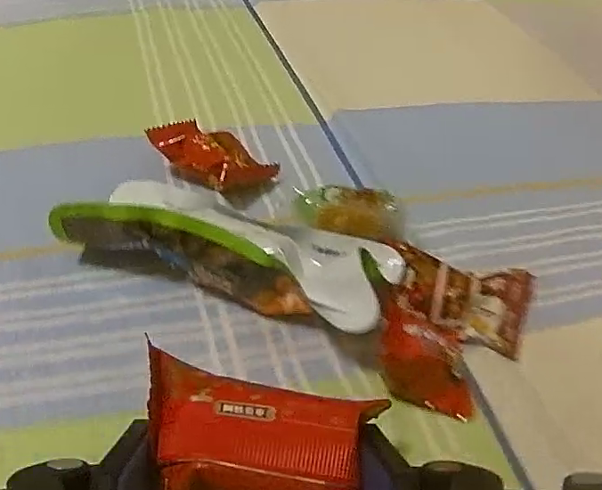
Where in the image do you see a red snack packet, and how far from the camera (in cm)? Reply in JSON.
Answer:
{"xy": [265, 450], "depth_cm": 13.4}

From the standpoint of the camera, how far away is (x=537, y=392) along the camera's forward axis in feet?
0.663

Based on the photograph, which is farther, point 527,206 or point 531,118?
point 531,118

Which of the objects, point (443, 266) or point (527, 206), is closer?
point (443, 266)

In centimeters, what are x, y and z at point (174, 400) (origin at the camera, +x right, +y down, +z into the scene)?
(-2.8, 3.4, 14.3)

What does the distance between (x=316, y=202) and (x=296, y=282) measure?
0.054 m

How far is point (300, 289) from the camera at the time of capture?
201 mm

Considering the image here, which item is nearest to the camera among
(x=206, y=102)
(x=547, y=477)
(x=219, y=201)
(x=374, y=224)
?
(x=547, y=477)

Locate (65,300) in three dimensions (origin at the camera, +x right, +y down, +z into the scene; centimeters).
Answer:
(-7.9, 1.8, 21.5)

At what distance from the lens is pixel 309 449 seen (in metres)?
0.134

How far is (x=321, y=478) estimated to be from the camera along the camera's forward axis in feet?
0.426

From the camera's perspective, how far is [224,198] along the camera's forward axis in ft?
0.866

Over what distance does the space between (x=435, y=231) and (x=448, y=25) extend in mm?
210

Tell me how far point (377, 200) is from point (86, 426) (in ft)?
0.434

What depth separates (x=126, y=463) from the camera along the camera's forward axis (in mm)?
112

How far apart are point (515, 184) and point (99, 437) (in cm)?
20.4

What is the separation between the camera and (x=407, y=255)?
8.83 inches

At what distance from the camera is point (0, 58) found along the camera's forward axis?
1.132 feet
